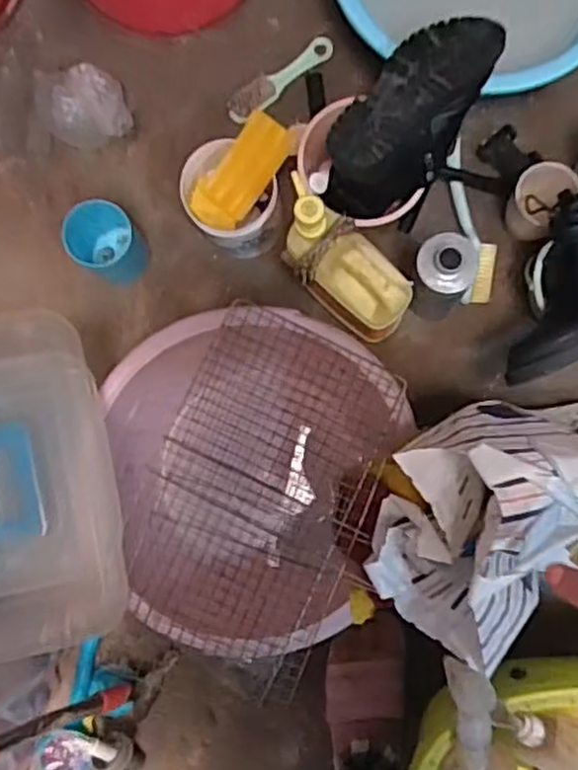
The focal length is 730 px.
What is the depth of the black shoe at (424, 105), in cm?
84.3
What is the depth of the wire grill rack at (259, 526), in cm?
77.8
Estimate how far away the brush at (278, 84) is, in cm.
97.7
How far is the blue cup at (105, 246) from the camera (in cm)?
91.4
